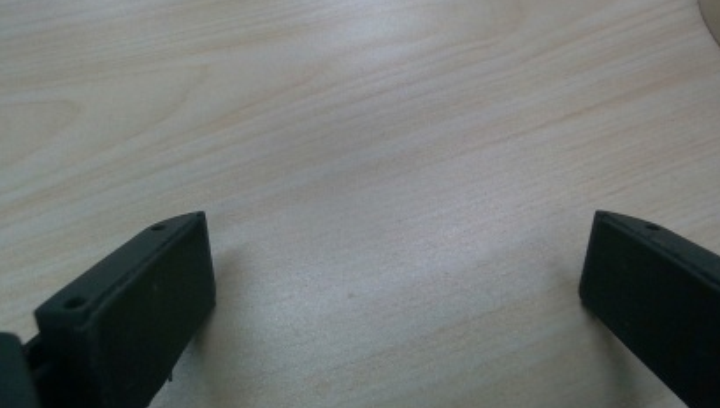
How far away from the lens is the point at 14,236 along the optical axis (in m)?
0.121

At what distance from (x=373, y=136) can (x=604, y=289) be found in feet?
0.281

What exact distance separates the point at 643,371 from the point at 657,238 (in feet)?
0.135

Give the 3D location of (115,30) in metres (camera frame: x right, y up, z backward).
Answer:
(-0.100, 0.071, -0.154)

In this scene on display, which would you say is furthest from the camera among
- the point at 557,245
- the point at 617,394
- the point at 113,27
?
the point at 113,27

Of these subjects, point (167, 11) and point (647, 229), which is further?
point (167, 11)

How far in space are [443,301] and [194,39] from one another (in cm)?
13.9

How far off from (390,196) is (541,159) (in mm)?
58

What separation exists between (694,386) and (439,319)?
6.0 centimetres

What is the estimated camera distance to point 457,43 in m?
0.157

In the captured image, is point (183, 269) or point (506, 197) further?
point (506, 197)

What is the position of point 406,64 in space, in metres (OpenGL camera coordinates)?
(0.019, 0.056, -0.152)

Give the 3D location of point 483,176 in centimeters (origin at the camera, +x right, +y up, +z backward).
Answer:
(4.4, 1.0, -13.5)

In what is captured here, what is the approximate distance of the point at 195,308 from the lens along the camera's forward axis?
0.277 feet

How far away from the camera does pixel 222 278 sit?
120 mm

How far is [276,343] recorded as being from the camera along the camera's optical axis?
11.3 cm

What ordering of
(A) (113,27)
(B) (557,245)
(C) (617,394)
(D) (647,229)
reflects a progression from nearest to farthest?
(D) (647,229)
(C) (617,394)
(B) (557,245)
(A) (113,27)

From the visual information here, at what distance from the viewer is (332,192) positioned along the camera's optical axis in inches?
5.15

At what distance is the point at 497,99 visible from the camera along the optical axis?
14.7 centimetres

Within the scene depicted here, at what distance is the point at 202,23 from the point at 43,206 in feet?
0.298

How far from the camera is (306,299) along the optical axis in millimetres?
118

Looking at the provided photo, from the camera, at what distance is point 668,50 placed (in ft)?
0.523

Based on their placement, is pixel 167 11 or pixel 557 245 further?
pixel 167 11
